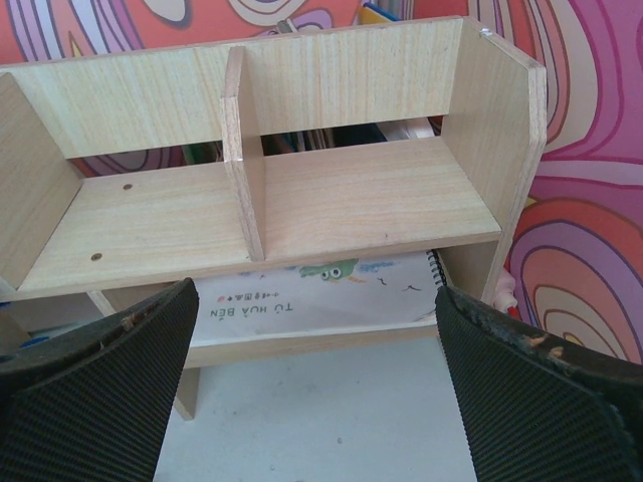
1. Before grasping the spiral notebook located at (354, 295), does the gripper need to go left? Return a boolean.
false
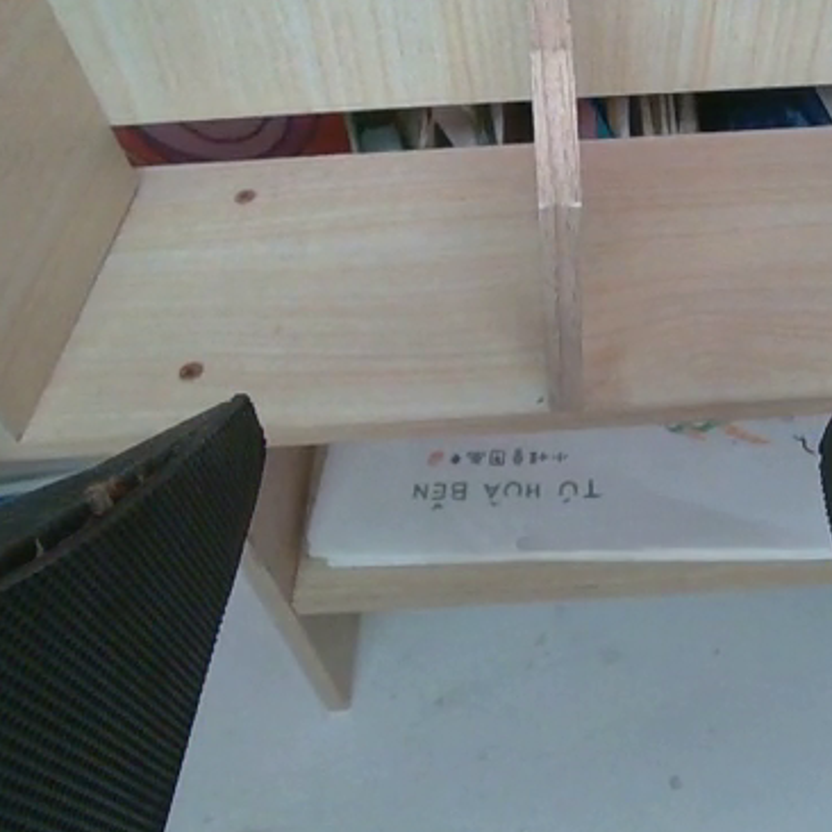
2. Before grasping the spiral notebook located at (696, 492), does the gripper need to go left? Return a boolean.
false
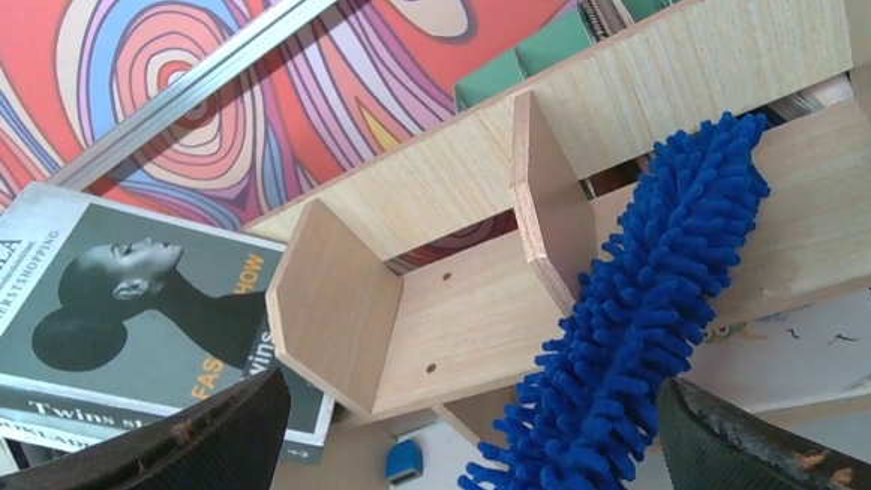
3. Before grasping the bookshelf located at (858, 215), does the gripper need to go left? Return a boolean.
false
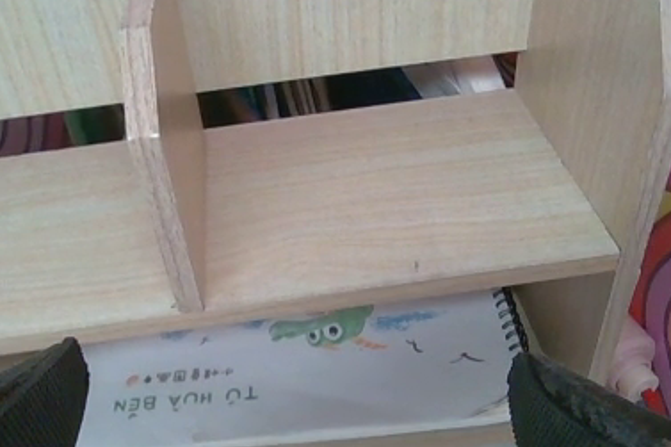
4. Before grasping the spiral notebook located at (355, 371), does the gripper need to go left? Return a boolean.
false
